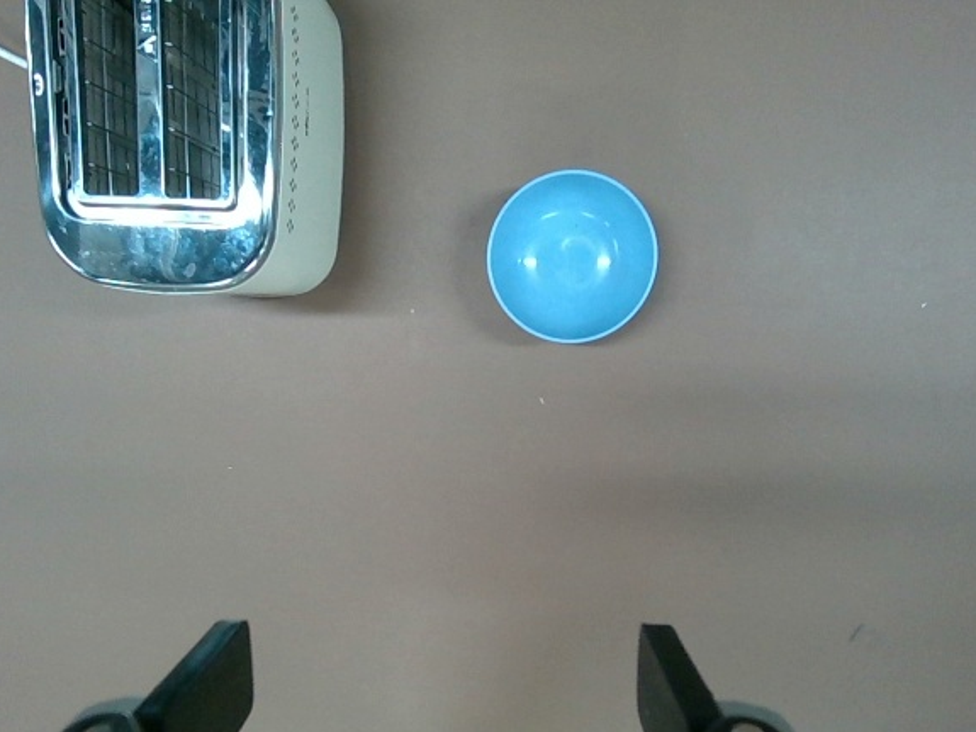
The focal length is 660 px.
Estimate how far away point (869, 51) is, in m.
0.536
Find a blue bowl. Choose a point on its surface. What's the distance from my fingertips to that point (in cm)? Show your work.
Where the fingertips would meet: pixel (444, 663), depth ≈ 16.4 cm
Blue bowl: pixel (572, 245), depth ≈ 55.5 cm
Ahead = object depth − fingertip depth = 55.5 − 16.4 = 39.1 cm
Right of the fingertips ≈ 8.4 cm
Down from the fingertips ≈ -20.5 cm
Total distance = √(ahead² + right² + down²) = √(39.1² + 8.4² + (-20.5)²) = 44.9 cm
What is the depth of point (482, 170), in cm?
56.6
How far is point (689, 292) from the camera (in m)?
0.575
